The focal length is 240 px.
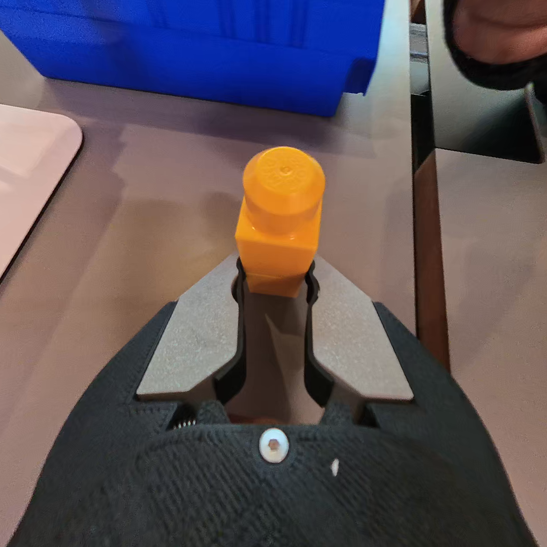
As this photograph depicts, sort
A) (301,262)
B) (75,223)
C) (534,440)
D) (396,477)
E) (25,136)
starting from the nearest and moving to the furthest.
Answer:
(396,477), (301,262), (534,440), (75,223), (25,136)

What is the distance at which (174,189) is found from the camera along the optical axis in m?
0.189

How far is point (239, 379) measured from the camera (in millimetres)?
75

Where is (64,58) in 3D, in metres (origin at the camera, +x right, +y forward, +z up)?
(-0.171, 0.205, 0.176)

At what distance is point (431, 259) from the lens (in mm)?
180

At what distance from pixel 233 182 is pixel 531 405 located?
0.794 feet

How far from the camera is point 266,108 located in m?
0.221

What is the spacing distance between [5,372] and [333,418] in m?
0.189

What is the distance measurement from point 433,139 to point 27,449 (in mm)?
353

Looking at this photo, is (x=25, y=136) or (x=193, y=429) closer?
(x=193, y=429)

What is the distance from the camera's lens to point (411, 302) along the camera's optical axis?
6.38 inches

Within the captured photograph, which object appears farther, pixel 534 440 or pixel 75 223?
pixel 75 223

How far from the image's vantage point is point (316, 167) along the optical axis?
0.255 feet

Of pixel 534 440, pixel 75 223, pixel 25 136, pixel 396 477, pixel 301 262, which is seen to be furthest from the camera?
pixel 25 136

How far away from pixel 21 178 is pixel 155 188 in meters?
0.096

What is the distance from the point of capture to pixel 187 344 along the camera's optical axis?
76mm

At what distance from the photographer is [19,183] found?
0.183 m

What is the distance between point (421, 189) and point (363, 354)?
0.198m

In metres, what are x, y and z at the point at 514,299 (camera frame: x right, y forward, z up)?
(0.165, 0.164, -0.017)

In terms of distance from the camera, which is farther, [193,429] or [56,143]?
[56,143]

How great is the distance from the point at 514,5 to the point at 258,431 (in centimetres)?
17.7

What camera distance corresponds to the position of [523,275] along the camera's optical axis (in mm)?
170

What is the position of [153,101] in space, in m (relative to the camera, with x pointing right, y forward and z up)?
(-0.106, 0.220, 0.153)
